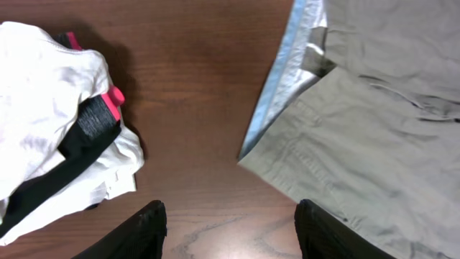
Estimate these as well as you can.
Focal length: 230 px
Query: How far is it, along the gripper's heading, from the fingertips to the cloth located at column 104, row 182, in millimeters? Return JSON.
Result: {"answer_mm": 175}
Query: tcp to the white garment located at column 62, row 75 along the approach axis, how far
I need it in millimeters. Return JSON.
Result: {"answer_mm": 180}
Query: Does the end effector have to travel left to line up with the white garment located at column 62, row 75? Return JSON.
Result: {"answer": true}
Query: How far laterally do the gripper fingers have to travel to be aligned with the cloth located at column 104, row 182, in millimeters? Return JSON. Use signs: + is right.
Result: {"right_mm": -169}
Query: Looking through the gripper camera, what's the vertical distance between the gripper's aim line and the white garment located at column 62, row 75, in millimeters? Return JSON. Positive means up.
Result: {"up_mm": 15}
